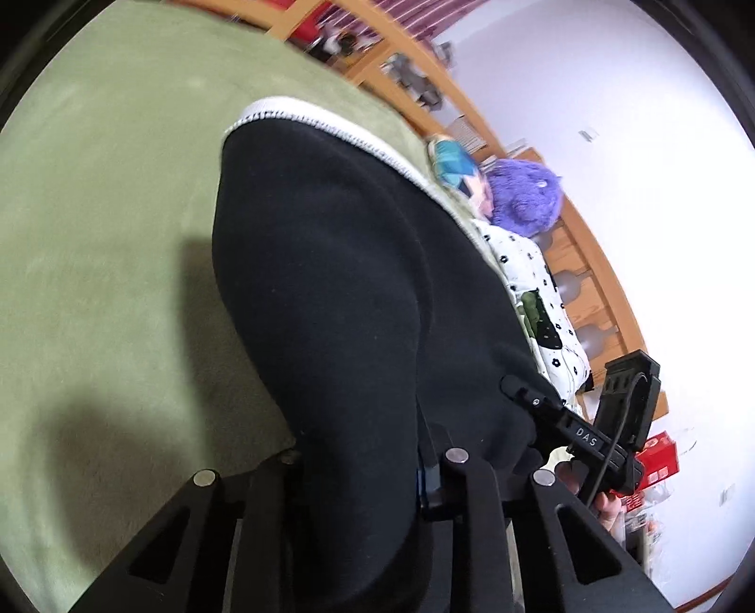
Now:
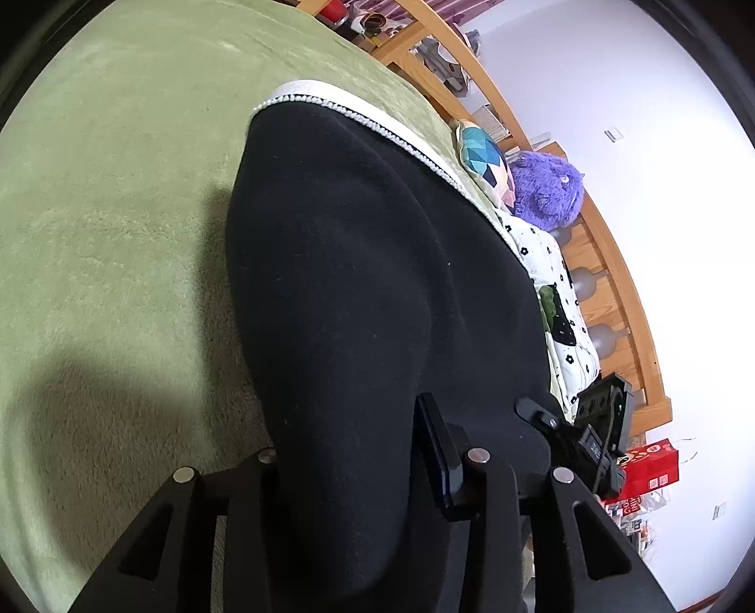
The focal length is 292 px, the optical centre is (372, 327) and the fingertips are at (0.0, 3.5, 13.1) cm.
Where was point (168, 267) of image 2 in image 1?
[143, 304]
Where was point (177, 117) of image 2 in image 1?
[146, 160]
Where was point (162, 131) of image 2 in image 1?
[132, 176]
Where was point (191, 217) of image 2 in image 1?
[159, 258]
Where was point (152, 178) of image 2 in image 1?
[124, 222]
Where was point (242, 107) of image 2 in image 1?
[209, 144]
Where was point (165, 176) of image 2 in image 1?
[137, 220]
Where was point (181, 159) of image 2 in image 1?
[152, 201]
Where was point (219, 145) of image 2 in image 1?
[186, 187]
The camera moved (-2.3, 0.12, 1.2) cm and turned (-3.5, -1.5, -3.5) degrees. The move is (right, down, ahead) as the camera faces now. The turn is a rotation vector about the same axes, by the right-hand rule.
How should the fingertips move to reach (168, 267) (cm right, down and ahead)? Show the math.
Match in image 1: (143, 304)
Lens distortion: too large to triangulate
Depth by eye ≈ 11.1 cm
Right of the camera ≈ -9.6 cm
Down from the camera ≈ -2.8 cm
From the fingertips = (right, down, depth) - fingertips = (-9.6, -2.8, 11.1) - (0.0, 3.5, 13.1) = (-9.6, -6.3, -2.0) cm
Between the fingers? no
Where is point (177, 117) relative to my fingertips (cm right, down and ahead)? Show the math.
Match in image 1: (146, 160)
Lens distortion: too large to triangulate
Depth by eye ≈ 13.1 cm
Right of the camera ≈ -13.9 cm
Down from the camera ≈ -15.0 cm
From the fingertips = (right, down, depth) - fingertips = (-13.9, -15.0, 13.1) - (0.0, 3.5, 13.1) = (-13.9, -18.5, 0.0) cm
Between the fingers? no
